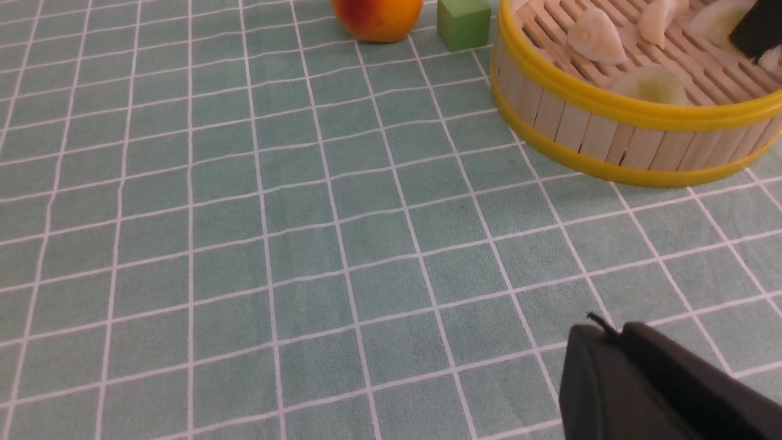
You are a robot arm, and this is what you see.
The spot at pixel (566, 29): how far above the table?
1.1 inches.

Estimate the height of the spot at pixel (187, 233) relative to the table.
0.0 inches.

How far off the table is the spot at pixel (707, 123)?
2.2 inches.

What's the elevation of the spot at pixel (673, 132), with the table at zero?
2.0 inches.

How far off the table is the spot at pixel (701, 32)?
1.1 inches.

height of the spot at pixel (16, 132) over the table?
0.0 inches.

